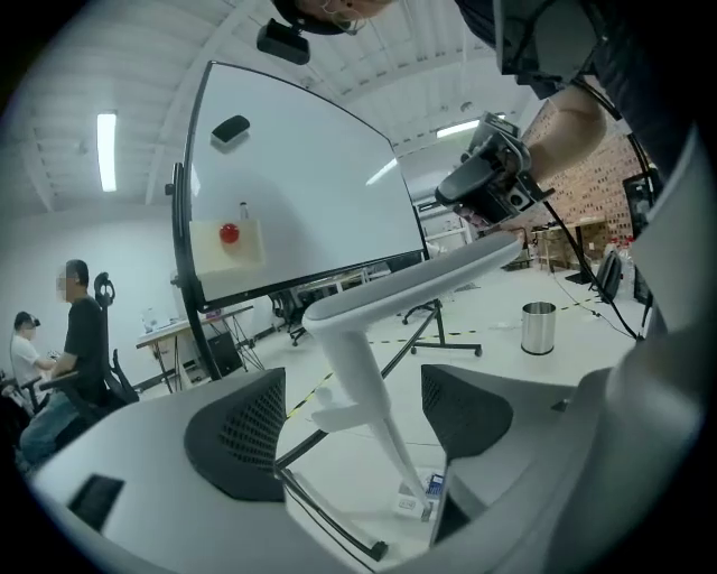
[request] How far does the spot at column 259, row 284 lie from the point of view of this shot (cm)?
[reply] ~35.3 cm
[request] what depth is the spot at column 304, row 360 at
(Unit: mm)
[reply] ~1722 mm
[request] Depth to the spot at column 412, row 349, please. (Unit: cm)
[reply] ~134.4 cm
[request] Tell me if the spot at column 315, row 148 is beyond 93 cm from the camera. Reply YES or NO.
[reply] NO
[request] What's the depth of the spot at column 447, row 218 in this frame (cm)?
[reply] ~288.5 cm
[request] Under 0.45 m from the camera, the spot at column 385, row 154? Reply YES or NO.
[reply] NO
